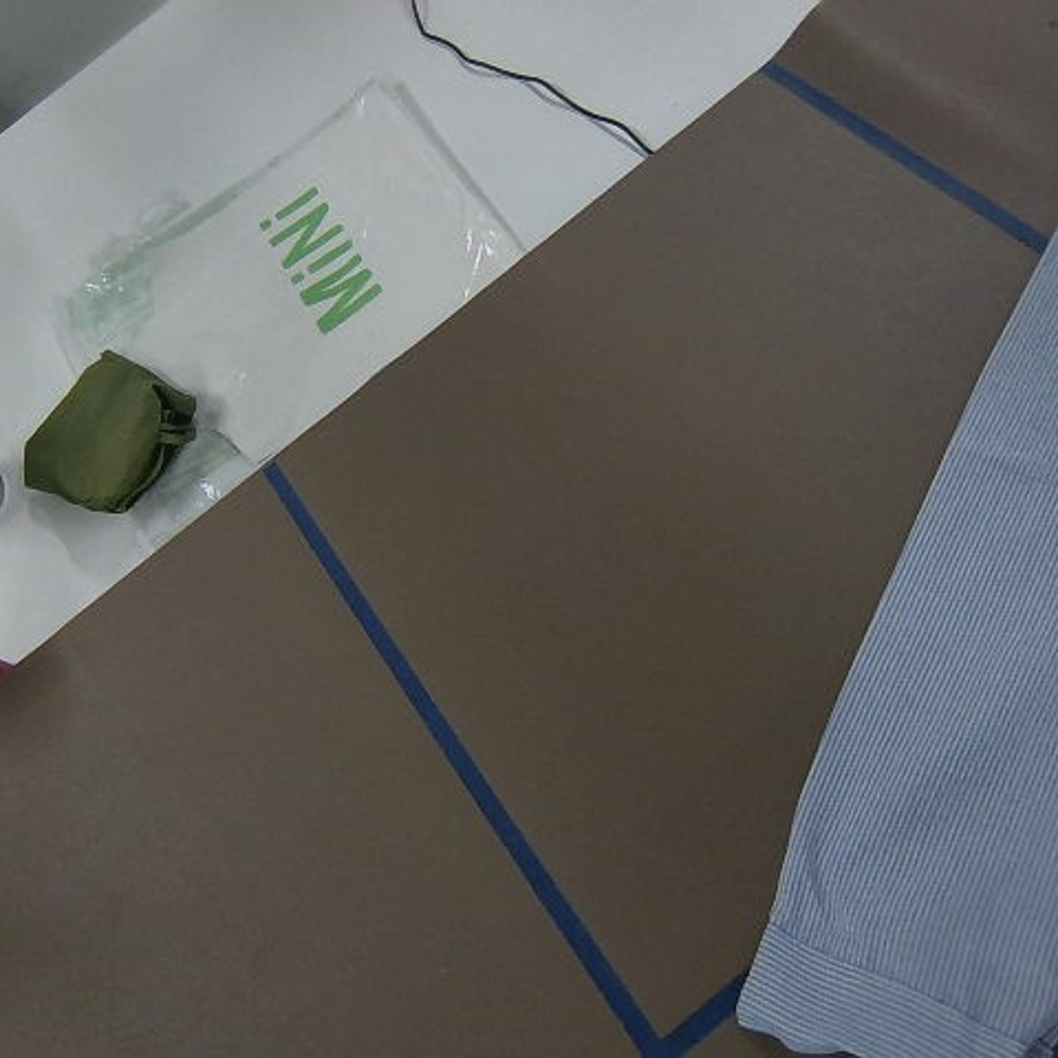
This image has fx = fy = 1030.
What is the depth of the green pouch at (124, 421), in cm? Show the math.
Real size ≈ 11.3 cm
Opposite edges: (63, 497), (158, 379)
Size in pixels = √((158 − 63)² + (497 − 379)²) = 151 px
Depth = focal length × real size ÷ size in pixels = 1030 × 11.3 ÷ 151 = 77.1 cm
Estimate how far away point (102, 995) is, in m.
0.52
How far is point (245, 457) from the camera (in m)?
0.77
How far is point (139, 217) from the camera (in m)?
0.94
